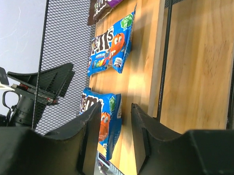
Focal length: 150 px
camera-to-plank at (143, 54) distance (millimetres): 156
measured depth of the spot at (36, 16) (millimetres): 673
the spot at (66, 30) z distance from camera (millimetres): 739
